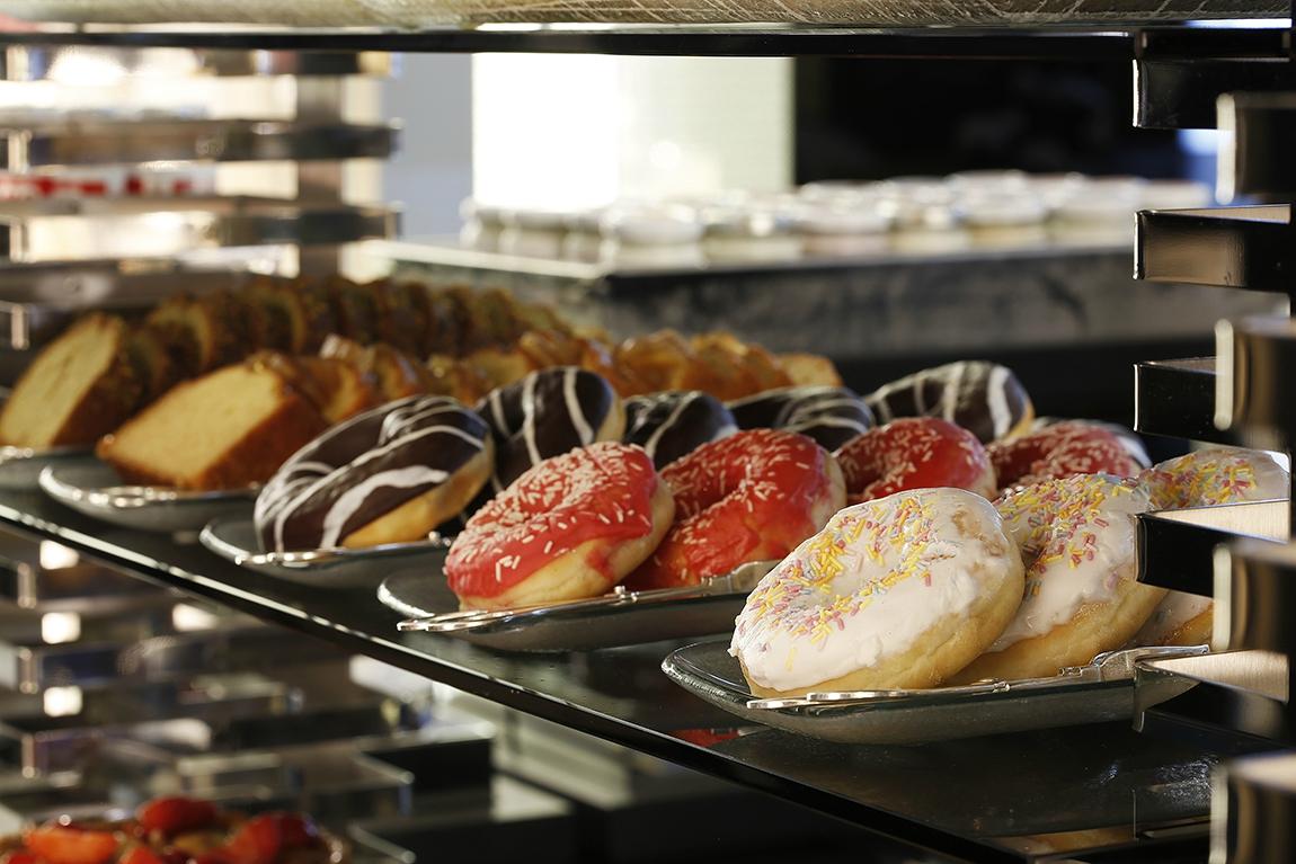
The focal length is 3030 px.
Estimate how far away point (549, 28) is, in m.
1.050
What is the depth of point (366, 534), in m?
1.153
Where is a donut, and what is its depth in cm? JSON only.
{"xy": [882, 597], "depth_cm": 91.7}
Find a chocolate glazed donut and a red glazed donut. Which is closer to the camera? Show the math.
Chocolate glazed donut: pixel (379, 477), depth ~ 116.5 cm
Red glazed donut: pixel (562, 530), depth ~ 104.3 cm
Compare the depths: 104.3 < 116.5
Closer: red glazed donut
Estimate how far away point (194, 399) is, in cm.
141.7
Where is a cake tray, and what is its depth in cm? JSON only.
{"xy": [930, 703], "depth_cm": 89.5}
